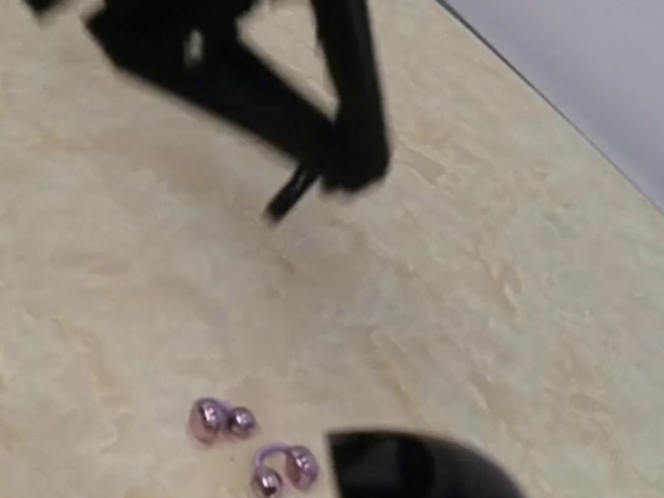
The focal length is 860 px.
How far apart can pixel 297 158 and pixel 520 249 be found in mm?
352

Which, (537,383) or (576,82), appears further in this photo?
(576,82)

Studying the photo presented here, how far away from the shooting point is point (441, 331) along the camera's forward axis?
1.563ft

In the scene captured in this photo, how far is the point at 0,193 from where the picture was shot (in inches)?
17.75

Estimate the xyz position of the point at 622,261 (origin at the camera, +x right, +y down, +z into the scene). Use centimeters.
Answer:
(20.2, 0.8, 59.2)

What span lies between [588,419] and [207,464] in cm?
21.6

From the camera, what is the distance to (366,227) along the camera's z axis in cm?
52.7

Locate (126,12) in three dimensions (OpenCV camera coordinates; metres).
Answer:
(-0.049, -0.057, 0.201)

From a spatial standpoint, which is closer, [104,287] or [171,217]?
[104,287]

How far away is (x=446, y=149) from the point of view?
630 millimetres

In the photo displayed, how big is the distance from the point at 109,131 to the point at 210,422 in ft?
0.768

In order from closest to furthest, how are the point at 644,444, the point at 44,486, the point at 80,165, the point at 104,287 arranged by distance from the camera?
1. the point at 44,486
2. the point at 104,287
3. the point at 644,444
4. the point at 80,165

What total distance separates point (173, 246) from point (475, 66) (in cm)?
40.1

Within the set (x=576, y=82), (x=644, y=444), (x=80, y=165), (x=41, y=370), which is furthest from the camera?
(x=576, y=82)

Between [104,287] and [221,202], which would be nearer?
[104,287]

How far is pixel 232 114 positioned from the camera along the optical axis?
227 millimetres

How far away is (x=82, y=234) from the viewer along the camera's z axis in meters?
0.447

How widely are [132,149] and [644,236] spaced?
0.373 metres

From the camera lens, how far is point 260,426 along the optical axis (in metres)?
0.387

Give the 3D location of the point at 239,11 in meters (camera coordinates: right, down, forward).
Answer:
(-0.022, -0.058, 0.207)

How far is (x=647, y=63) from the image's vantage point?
706 mm

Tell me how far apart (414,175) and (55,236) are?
0.254m

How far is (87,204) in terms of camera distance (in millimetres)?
466
